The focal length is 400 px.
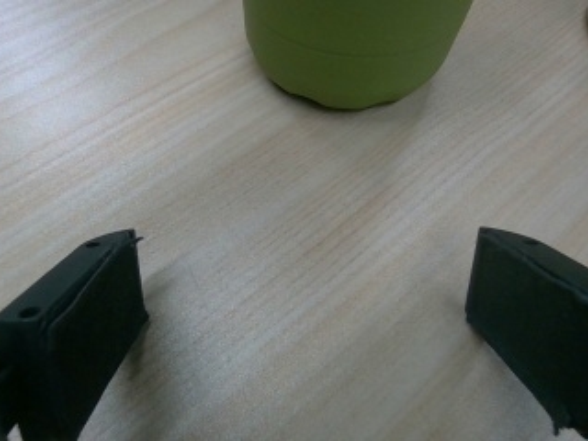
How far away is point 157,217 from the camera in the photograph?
0.370 feet

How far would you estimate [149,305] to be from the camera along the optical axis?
3.96 inches

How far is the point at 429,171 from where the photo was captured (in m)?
0.13

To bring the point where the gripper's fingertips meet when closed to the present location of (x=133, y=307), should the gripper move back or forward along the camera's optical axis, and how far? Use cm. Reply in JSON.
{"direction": "back", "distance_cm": 3.3}

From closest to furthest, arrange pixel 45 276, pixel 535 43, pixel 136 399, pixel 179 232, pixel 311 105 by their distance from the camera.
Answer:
1. pixel 45 276
2. pixel 136 399
3. pixel 179 232
4. pixel 311 105
5. pixel 535 43

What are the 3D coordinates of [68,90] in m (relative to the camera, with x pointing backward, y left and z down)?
(-0.134, 0.079, -0.045)

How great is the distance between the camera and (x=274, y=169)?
4.84 inches

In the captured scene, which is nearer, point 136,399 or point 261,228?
point 136,399

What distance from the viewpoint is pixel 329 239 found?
4.43 inches

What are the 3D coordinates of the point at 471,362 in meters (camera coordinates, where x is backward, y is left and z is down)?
(-0.099, -0.043, 0.035)

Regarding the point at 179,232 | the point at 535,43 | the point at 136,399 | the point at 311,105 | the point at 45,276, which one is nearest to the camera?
the point at 45,276

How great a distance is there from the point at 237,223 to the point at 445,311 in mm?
60

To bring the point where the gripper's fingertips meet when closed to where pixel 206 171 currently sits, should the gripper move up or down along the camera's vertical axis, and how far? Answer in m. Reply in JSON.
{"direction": "up", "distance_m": 0.022}

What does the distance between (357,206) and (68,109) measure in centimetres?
10.1

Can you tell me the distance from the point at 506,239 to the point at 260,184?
6.7 cm

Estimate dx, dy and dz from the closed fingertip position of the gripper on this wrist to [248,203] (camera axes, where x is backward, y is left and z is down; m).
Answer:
(-0.003, 0.017, -0.013)

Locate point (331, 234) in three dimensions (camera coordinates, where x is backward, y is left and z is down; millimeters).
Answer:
(-113, -10, 4)

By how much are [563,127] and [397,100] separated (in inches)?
2.18

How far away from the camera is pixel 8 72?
0.451 feet

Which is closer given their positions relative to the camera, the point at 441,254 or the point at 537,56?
the point at 441,254

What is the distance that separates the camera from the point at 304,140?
129mm

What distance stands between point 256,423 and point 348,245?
5.1 centimetres

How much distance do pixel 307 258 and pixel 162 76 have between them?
8.5 cm

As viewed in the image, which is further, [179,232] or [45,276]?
[179,232]

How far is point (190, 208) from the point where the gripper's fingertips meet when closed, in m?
0.04

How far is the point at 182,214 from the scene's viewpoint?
114mm

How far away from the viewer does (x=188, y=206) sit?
115mm
